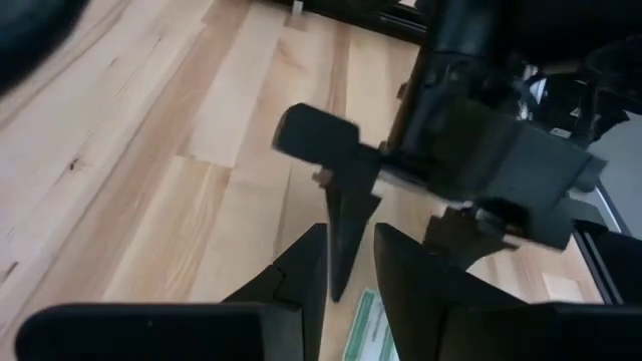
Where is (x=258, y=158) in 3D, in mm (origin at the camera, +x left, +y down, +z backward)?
(53, -20, -266)

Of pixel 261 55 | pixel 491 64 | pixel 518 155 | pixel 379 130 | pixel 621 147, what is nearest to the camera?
pixel 518 155

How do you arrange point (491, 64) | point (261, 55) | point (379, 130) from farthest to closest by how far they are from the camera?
point (261, 55) → point (379, 130) → point (491, 64)

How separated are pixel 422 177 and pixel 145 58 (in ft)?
0.916

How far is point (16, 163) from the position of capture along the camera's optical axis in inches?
8.35

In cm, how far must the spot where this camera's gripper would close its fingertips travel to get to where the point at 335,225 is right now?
8.8

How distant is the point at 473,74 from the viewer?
0.170 metres

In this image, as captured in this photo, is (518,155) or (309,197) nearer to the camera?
(518,155)

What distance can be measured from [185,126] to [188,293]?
13.9 cm

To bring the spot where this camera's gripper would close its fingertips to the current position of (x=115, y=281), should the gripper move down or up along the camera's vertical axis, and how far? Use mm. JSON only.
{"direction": "down", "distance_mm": 37}

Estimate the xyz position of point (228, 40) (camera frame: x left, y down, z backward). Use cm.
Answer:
(10.5, -15.7, -35.6)

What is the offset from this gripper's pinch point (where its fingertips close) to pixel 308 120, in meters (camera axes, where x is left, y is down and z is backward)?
(0.017, -0.050, -0.053)

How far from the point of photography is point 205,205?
0.750 feet

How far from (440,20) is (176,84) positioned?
23.1 cm

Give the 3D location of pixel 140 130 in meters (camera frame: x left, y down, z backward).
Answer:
(0.143, -0.041, -0.253)

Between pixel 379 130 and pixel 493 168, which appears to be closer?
pixel 493 168

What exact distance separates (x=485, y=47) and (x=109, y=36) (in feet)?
1.086

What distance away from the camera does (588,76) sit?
15.7 centimetres

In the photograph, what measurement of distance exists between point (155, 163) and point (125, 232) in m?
0.057

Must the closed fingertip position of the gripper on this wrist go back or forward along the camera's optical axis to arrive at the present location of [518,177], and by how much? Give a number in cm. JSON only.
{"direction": "forward", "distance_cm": 2.2}

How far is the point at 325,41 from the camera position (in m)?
0.407

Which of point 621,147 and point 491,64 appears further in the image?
point 621,147

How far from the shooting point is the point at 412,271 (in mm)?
73

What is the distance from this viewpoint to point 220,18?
1.240 ft

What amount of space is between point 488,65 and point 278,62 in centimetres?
23.9

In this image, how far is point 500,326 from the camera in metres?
0.044

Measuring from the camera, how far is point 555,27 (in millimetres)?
143
